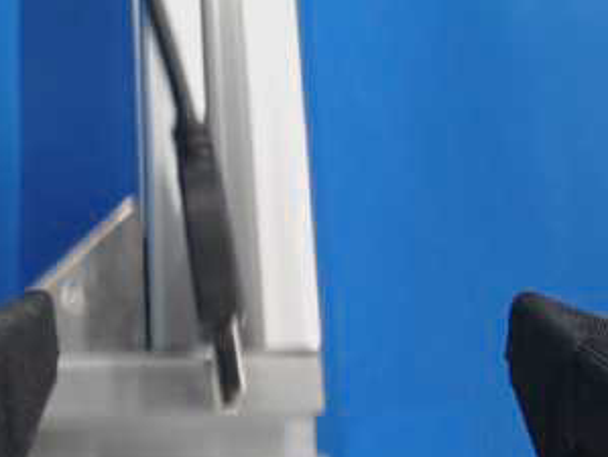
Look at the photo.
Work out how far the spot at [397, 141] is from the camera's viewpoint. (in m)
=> 0.276 meters
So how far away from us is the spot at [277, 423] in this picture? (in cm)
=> 21.7 centimeters
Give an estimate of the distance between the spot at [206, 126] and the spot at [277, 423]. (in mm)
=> 52 millimeters
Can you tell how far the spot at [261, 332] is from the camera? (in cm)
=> 21.8 centimeters
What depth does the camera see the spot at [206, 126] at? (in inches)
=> 8.6 inches
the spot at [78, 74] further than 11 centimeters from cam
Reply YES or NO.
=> YES
